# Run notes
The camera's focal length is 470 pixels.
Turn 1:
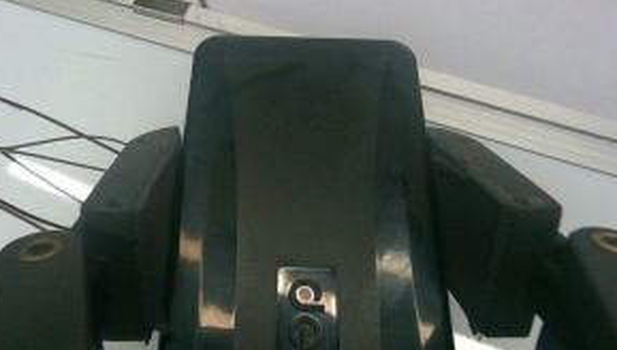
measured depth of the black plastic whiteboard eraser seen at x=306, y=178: 8 cm
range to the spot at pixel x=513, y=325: 8 cm
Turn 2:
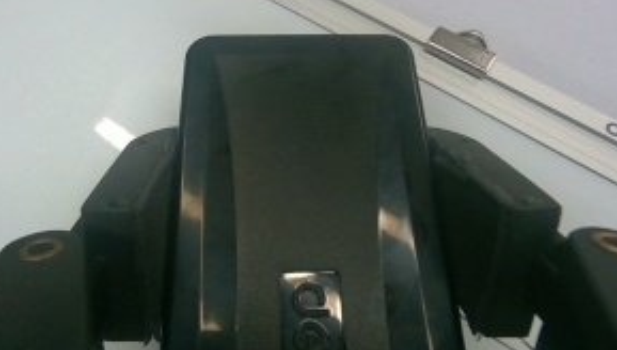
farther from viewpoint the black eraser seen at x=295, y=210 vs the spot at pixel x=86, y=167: the spot at pixel x=86, y=167
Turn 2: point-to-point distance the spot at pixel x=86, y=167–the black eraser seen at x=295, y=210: 7 cm
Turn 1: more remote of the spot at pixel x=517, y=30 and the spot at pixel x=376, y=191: the spot at pixel x=517, y=30
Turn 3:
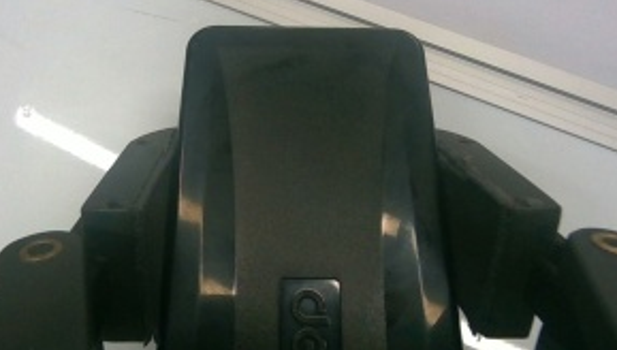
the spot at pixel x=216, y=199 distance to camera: 8 cm
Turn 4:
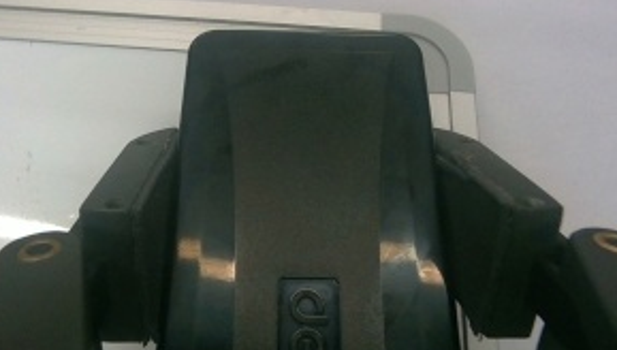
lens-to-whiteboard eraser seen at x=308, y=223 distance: 8 cm
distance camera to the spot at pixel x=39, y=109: 12 cm
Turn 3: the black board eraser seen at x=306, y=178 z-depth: 8 cm
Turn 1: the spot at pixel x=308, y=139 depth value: 9 cm
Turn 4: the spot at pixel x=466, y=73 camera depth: 13 cm
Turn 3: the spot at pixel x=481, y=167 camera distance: 8 cm
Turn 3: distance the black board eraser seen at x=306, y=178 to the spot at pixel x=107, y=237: 3 cm
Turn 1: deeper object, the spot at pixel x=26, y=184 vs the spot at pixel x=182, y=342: the spot at pixel x=26, y=184
